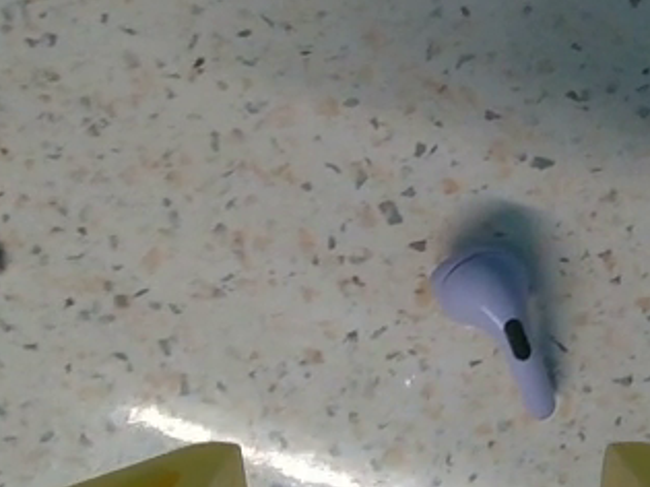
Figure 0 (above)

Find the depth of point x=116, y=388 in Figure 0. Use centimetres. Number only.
17.2

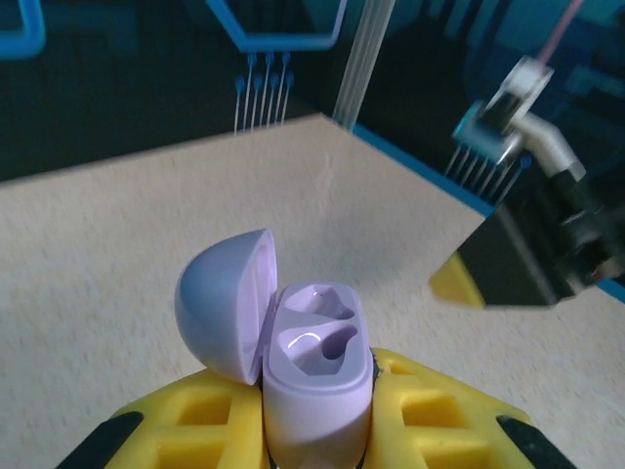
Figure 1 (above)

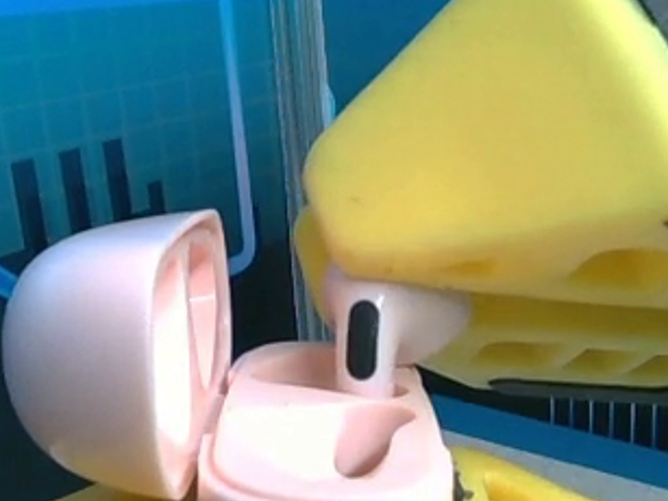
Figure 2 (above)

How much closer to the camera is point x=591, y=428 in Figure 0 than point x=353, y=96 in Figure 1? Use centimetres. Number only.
64.7

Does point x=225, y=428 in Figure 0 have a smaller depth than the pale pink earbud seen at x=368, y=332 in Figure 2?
no

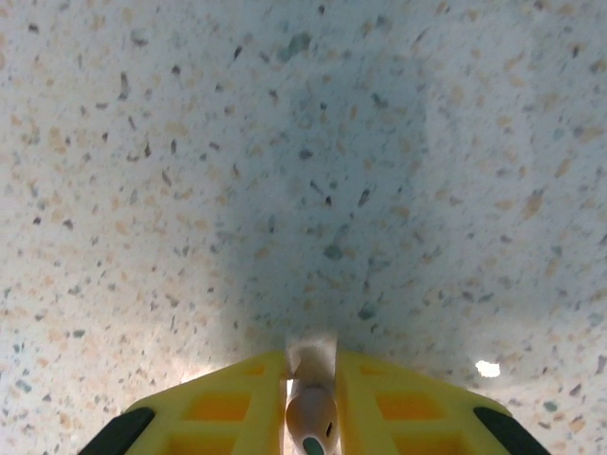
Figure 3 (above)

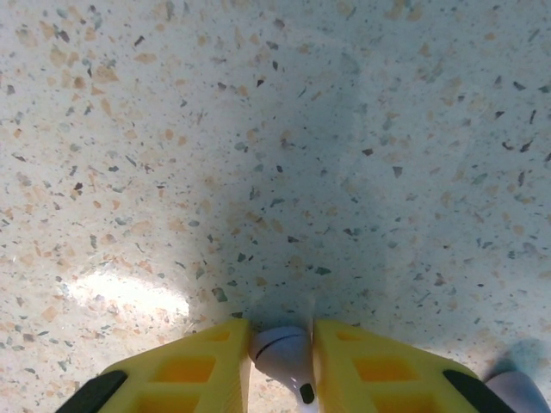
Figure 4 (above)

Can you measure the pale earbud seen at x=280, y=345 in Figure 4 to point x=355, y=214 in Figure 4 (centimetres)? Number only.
3.9

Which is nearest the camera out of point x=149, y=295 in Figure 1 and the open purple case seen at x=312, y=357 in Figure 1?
open purple case seen at x=312, y=357 in Figure 1

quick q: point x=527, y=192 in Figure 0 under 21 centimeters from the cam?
yes

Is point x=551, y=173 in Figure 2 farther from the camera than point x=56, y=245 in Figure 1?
no

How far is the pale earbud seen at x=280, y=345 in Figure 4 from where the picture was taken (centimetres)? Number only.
8.8

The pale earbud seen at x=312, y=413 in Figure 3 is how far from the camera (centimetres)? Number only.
8.8

